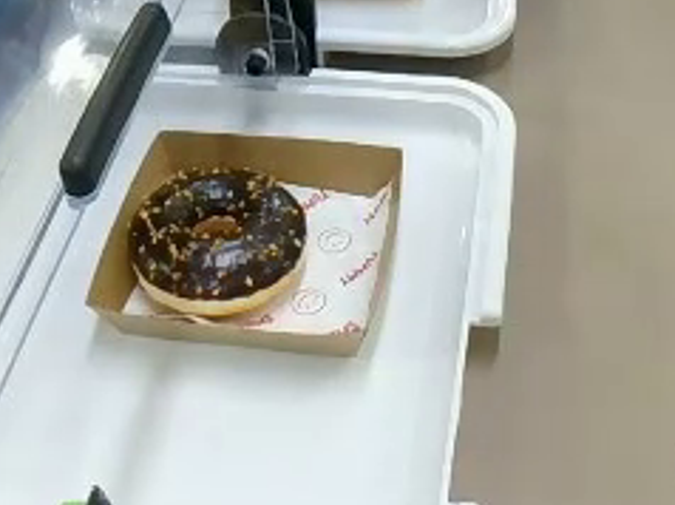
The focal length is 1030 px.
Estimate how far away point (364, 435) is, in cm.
47.4
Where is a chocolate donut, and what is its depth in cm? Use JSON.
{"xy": [219, 231], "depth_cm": 54.3}
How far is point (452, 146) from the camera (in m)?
0.62
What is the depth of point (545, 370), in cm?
52.2
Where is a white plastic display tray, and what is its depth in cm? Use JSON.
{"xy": [276, 480], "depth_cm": 45.4}
